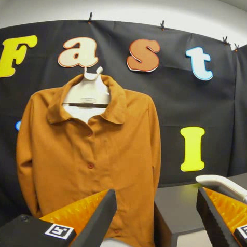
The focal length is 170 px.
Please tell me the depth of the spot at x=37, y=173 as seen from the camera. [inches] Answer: Maybe 16.0 inches.
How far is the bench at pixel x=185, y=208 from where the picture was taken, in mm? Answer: Somewhere near 397 millimetres.
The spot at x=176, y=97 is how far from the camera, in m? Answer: It's 0.957 metres away.
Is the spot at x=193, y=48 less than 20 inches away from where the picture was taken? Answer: No.
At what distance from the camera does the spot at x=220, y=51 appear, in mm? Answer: The camera is 1013 millimetres from the spot at x=220, y=51.
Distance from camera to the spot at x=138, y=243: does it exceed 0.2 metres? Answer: Yes.
